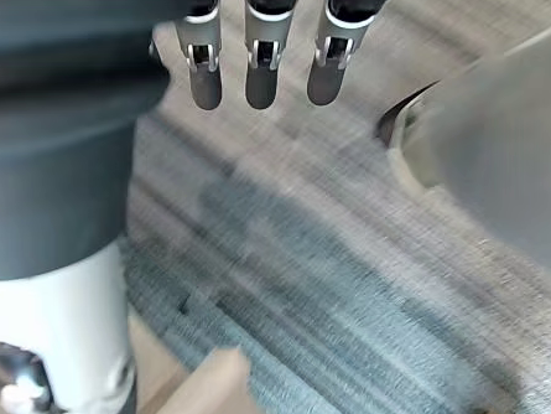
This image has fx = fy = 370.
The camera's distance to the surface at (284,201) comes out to 593 millimetres.
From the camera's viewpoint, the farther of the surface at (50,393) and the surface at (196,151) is the surface at (196,151).
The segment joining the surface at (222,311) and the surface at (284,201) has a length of 224 millimetres.
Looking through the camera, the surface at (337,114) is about 554 millimetres away.
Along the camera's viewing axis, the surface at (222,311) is 646 millimetres out.
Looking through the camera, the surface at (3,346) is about 67 millimetres away.
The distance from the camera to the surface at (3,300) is 65 millimetres.
